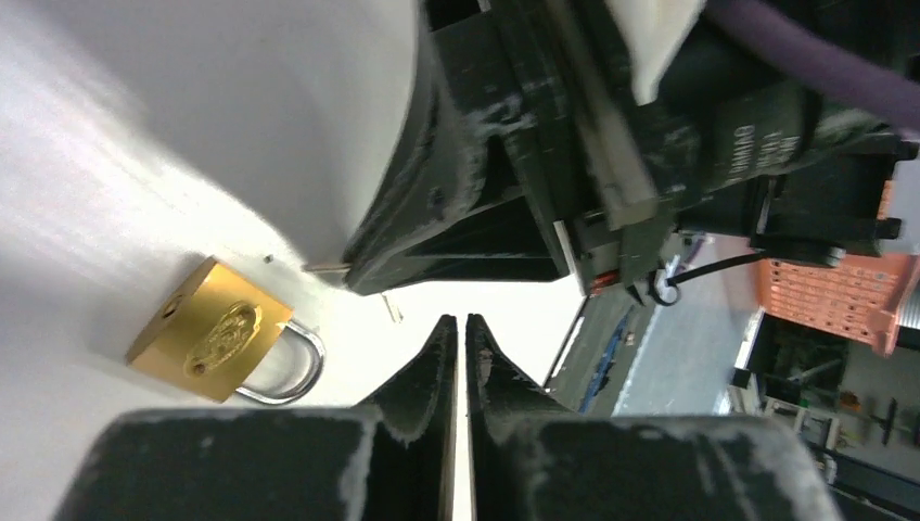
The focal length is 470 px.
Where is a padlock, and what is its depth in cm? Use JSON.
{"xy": [218, 325], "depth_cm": 13.9}
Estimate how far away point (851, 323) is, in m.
0.673
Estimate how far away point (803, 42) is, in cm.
8.4
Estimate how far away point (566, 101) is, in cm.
7.7
